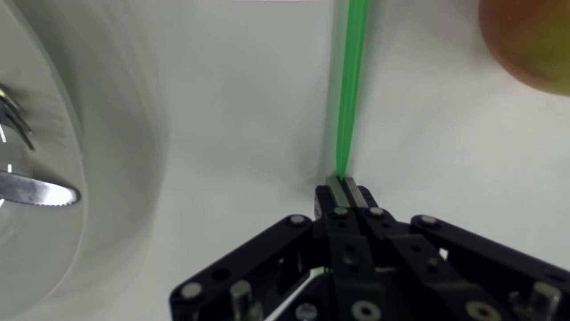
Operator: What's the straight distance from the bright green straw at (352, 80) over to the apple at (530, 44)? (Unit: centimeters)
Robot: ~6.6 cm.
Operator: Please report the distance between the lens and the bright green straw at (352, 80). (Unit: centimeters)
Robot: ~14.4 cm.
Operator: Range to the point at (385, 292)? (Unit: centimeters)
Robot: ~7.6 cm.
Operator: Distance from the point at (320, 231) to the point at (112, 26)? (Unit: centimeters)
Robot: ~13.2 cm.
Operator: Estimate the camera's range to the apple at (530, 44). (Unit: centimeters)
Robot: ~9.3 cm.
